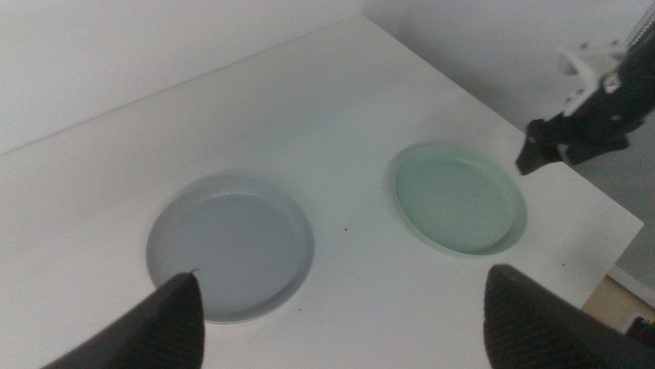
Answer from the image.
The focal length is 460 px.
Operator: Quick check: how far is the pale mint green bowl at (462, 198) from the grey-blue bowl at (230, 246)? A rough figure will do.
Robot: 32 centimetres
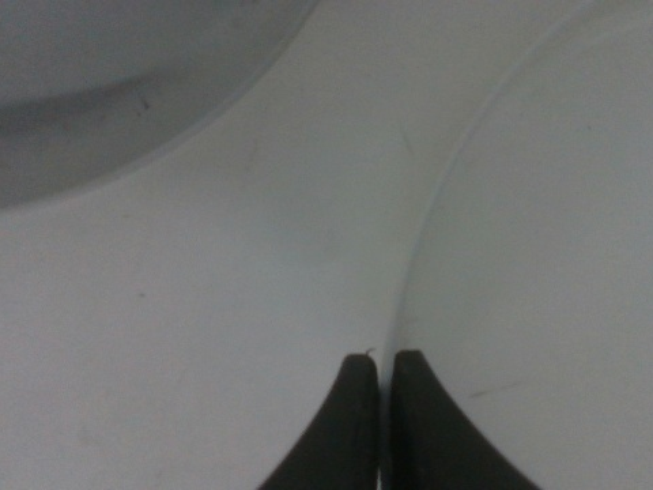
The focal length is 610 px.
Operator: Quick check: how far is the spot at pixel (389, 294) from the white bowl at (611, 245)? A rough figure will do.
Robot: 6 centimetres
